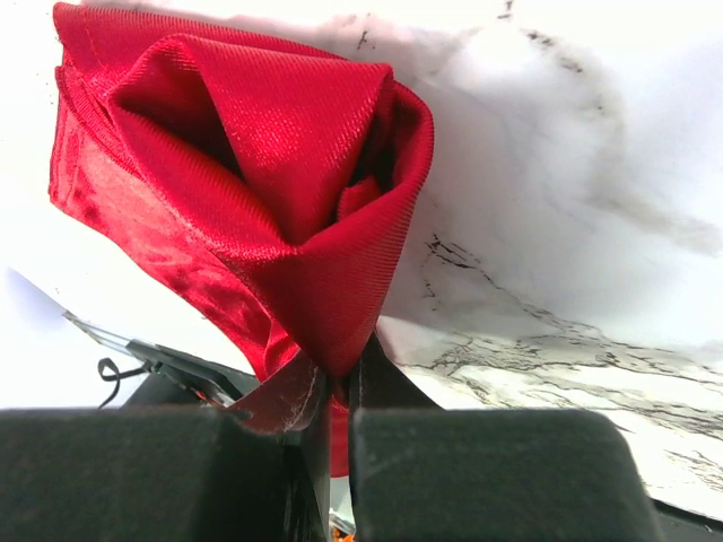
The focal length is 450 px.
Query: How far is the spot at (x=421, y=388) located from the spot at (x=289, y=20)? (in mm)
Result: Looks like 147 millimeters.
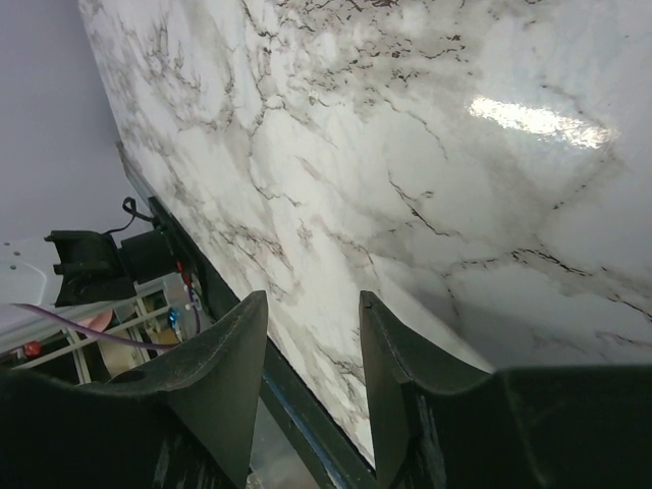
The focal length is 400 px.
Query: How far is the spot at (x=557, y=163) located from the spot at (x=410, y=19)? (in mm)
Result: Looks like 56 millimeters.
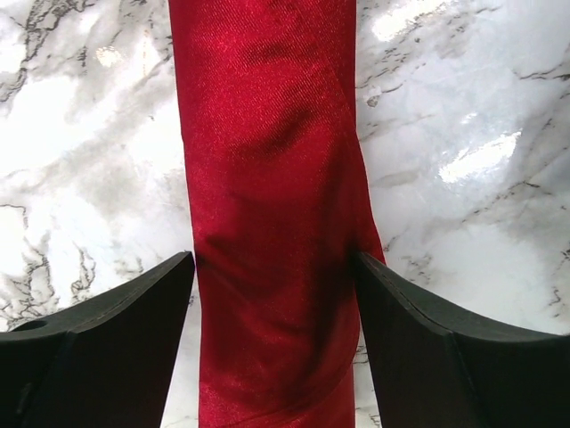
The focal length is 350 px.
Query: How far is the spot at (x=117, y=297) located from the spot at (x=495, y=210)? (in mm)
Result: Looks like 137 millimeters.
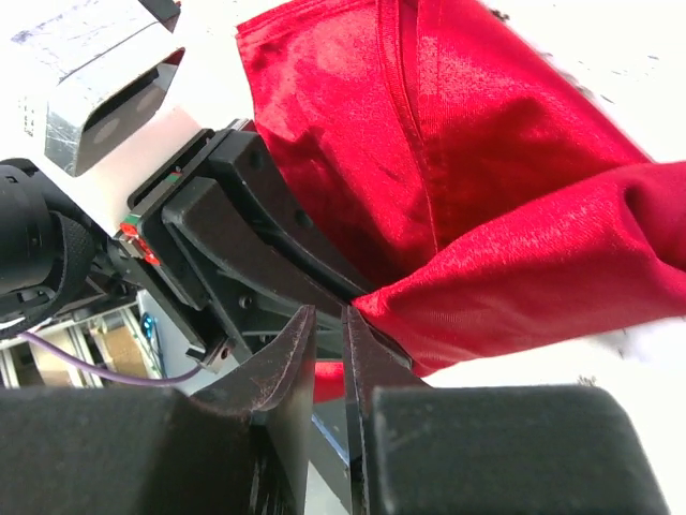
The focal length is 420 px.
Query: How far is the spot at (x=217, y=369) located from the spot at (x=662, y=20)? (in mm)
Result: Looks like 209 millimeters.
